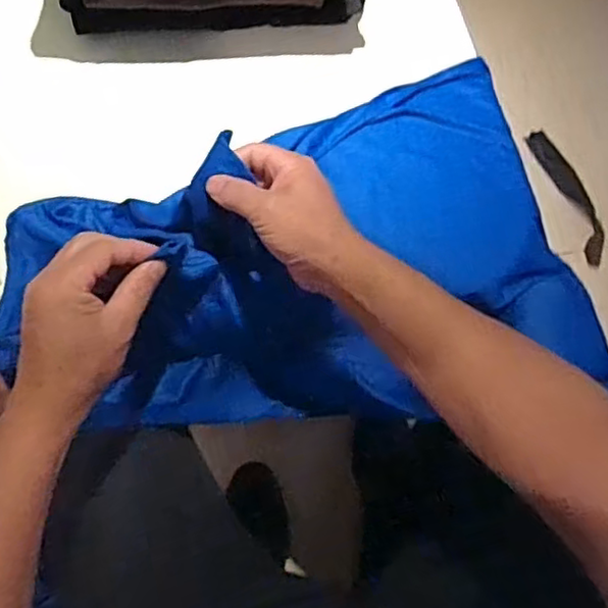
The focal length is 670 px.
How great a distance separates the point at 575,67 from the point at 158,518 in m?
1.180

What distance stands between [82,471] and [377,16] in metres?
0.555

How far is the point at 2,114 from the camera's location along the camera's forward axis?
65.3 centimetres

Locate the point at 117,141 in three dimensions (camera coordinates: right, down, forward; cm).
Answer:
(-19.0, -17.1, 65.7)

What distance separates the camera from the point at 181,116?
0.671 metres

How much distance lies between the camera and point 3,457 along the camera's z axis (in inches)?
17.01

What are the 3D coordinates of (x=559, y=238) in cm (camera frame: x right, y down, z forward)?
(48.6, -14.1, 128.3)

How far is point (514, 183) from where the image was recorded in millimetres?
661

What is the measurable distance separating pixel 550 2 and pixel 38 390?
139.5 centimetres

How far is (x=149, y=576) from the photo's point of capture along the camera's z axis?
2.074ft

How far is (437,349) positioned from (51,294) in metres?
0.261

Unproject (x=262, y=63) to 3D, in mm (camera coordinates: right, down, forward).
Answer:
(-46, -270, 701)

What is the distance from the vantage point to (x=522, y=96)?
53.19 inches

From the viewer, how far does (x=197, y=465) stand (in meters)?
0.692

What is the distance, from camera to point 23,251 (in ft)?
1.952

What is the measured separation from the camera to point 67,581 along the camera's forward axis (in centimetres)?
59.3
